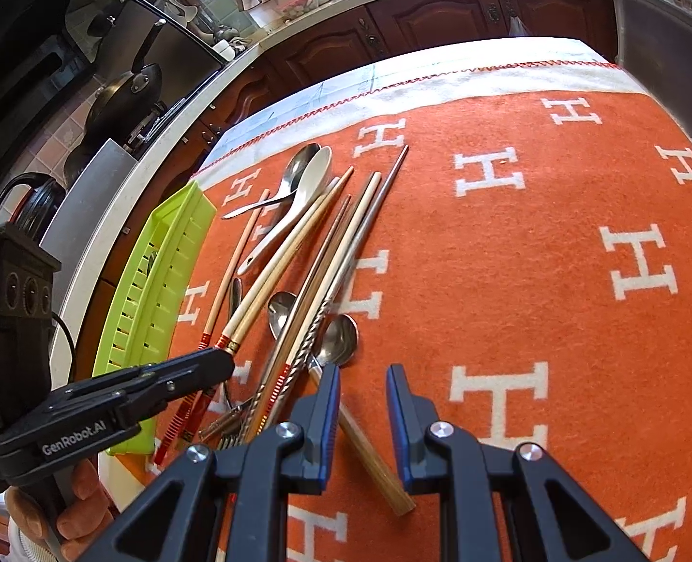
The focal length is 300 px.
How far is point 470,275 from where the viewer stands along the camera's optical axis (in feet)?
0.473

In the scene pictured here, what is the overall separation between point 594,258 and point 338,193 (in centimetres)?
18.0

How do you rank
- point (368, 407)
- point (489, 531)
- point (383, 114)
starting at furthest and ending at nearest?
point (383, 114), point (368, 407), point (489, 531)

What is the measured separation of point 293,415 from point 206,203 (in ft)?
0.969

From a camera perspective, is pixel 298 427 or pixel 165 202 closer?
pixel 298 427

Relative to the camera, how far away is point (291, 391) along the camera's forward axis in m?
0.151

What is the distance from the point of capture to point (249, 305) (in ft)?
0.540

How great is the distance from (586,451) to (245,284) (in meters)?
0.245

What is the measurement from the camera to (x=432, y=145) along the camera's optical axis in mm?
206

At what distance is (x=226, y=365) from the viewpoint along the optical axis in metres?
0.150

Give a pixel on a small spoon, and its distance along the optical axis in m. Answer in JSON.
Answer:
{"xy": [339, 340], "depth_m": 0.154}

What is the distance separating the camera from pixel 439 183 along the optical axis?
184mm

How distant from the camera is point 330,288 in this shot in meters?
0.172

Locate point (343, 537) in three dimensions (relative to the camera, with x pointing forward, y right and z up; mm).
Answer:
(105, -3, -125)

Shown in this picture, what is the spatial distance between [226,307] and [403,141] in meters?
0.198

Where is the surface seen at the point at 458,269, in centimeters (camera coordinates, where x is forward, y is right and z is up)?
(14.9, 6.0, 0.7)

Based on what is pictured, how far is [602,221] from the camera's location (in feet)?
0.384

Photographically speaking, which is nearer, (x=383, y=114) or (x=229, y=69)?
(x=383, y=114)
